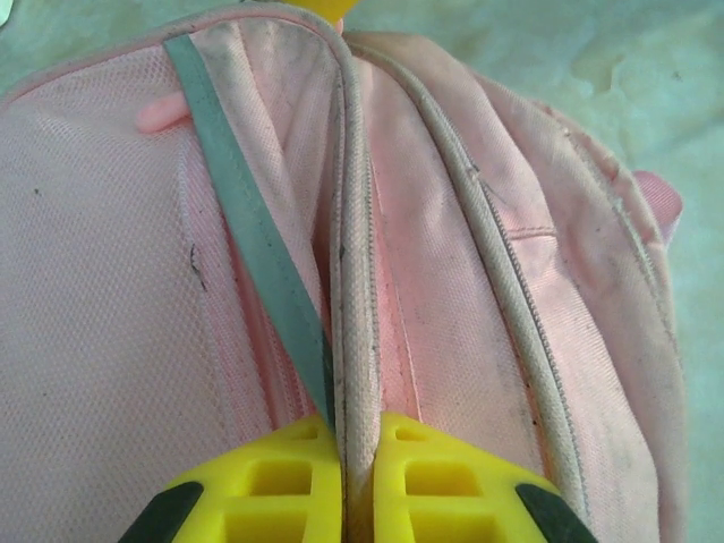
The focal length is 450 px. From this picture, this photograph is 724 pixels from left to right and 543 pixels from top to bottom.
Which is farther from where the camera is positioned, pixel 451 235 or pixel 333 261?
pixel 451 235

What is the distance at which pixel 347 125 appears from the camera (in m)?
0.108

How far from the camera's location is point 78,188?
134 millimetres

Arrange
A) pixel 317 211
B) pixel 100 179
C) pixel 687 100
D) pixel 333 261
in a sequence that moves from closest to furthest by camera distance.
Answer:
pixel 333 261 < pixel 317 211 < pixel 100 179 < pixel 687 100

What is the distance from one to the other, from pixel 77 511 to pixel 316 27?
150mm

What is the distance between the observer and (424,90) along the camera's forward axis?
0.473 ft

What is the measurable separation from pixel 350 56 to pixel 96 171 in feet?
0.276

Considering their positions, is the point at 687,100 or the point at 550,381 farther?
the point at 687,100

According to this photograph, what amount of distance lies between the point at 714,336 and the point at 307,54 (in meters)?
0.209

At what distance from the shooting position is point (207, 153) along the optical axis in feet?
0.399

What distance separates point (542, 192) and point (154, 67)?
5.26 inches

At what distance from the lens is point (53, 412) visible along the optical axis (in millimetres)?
115

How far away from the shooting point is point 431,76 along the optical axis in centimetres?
16.2

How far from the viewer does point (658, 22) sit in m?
0.268

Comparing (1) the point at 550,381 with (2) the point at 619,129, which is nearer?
(1) the point at 550,381

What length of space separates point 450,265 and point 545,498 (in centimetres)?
6.1

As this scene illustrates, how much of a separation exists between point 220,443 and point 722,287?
0.228 meters

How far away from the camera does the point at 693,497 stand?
0.180 metres

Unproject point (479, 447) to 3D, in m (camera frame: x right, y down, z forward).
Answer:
(0.026, 0.039, 0.099)

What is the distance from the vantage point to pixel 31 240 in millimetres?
132

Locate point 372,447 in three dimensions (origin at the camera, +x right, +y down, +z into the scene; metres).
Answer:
(0.002, 0.029, 0.073)

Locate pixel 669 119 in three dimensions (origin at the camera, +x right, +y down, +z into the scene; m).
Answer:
(0.167, -0.083, 0.243)

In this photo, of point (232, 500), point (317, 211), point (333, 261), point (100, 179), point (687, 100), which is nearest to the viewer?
point (232, 500)
